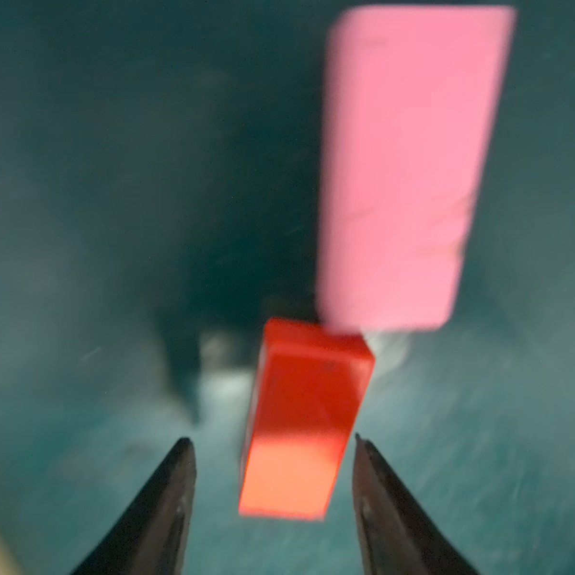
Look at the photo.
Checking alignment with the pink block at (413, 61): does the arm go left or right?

It's right for the pink block at (413, 61).

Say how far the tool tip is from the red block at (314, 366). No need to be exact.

Approximately 0.04 m.

